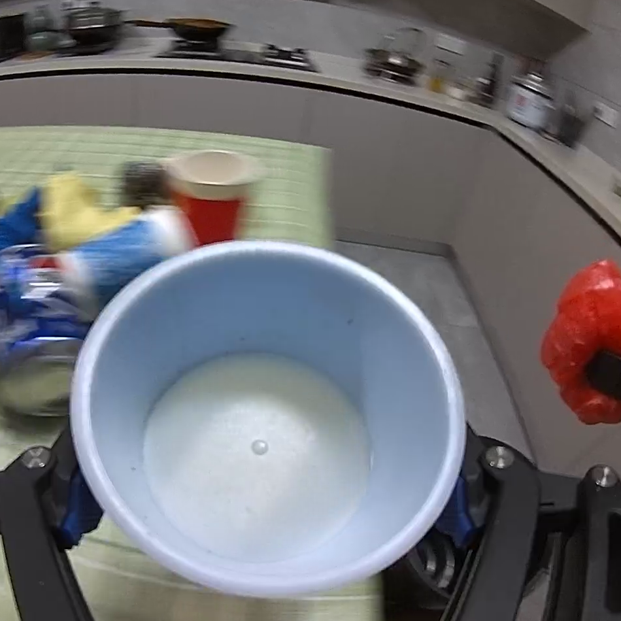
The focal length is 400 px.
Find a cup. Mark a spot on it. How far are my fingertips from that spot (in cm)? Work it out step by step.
Where the fingertips would meet: at (263, 377), depth: about 13.1 cm
Cup: at (212, 182), depth: about 28.4 cm
Forward = object depth - fingertip depth = 28.4 - 13.1 = 15.3 cm
Right of the fingertips: about -3.7 cm
Down from the fingertips: about -10.0 cm
Total distance = sqrt(forward^2 + right^2 + down^2) = sqrt(15.3^2 + (-3.7)^2 + (-10.0)^2) = 18.6 cm
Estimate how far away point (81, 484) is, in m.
0.070
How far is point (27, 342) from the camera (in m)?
0.158
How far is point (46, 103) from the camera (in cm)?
154.7
